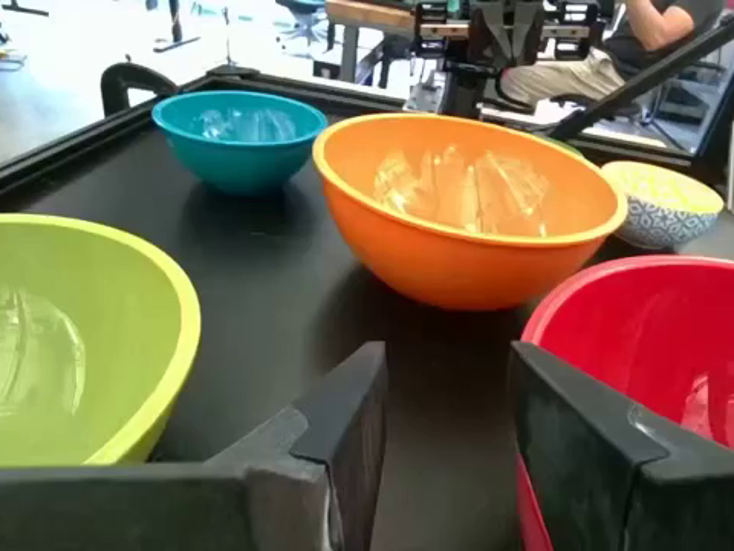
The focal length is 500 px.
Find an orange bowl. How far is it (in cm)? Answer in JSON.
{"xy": [477, 213], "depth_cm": 44.7}
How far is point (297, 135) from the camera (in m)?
0.54
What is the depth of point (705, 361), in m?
0.27
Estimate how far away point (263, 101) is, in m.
0.55
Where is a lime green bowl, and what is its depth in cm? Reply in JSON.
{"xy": [55, 311], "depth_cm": 26.0}
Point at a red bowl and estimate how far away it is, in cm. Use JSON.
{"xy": [678, 326], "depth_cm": 26.6}
